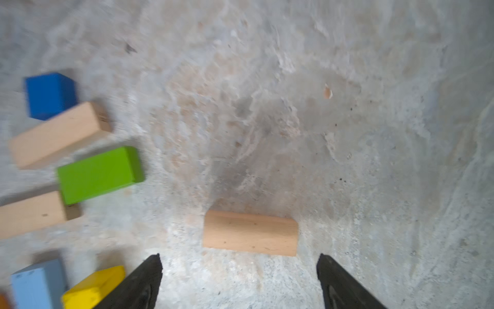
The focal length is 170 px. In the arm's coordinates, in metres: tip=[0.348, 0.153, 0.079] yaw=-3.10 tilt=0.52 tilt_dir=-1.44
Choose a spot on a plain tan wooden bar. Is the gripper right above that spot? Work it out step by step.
Plain tan wooden bar: at (240, 232)
Spot straight below the gripper: (239, 237)
Gap right in the picture ≈ 0.001 m
Gap up in the picture ≈ 0.003 m
Picture right, in the arm's axes = (cos(yaw), sin(yaw)) = (cos(-3.10), sin(-3.10)) = (-0.999, -0.042)
Picture up, in the arm's axes = (-sin(yaw), cos(yaw)) = (0.042, -0.999)
Move = gap right × picture right + gap up × picture up = 0.001 × (-0.999, -0.042) + 0.003 × (0.042, -0.999) = (-0.001, -0.003) m
New position = tip + move = (0.348, 0.153) + (-0.001, -0.003) = (0.347, 0.150) m
Distance to move = √((-0.001)² + (-0.003)²) = 0.003 m
Lined up (within 0.02 m)? 0.003 < 0.02, so yes
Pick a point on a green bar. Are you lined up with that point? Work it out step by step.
Green bar: at (110, 171)
Spot straight below the gripper: (239, 237)
Gap right in the picture ≈ -0.103 m
Gap up in the picture ≈ 0.049 m
Picture right, in the arm's axes = (cos(yaw), sin(yaw)) = (cos(-3.10), sin(-3.10)) = (-0.999, -0.042)
Picture up, in the arm's axes = (-sin(yaw), cos(yaw)) = (0.042, -0.999)
Move = gap right × picture right + gap up × picture up = -0.103 × (-0.999, -0.042) + 0.049 × (0.042, -0.999) = (0.105, -0.045) m
New position = tip + move = (0.348, 0.153) + (0.105, -0.045) = (0.453, 0.108) m
Distance to move = √(0.105² + (-0.045)²) = 0.114 m
Lined up (within 0.02 m)? 0.114 ≥ 0.02, so no
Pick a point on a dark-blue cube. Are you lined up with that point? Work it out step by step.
Dark-blue cube: at (50, 89)
Spot straight below the gripper: (239, 237)
Gap right in the picture ≈ -0.151 m
Gap up in the picture ≈ 0.111 m
Picture right, in the arm's axes = (cos(yaw), sin(yaw)) = (cos(-3.10), sin(-3.10)) = (-0.999, -0.042)
Picture up, in the arm's axes = (-sin(yaw), cos(yaw)) = (0.042, -0.999)
Move = gap right × picture right + gap up × picture up = -0.151 × (-0.999, -0.042) + 0.111 × (0.042, -0.999) = (0.156, -0.105) m
New position = tip + move = (0.348, 0.153) + (0.156, -0.105) = (0.504, 0.048) m
Distance to move = √(0.156² + (-0.105)²) = 0.188 m
Lined up (within 0.02 m)? 0.188 ≥ 0.02, so no
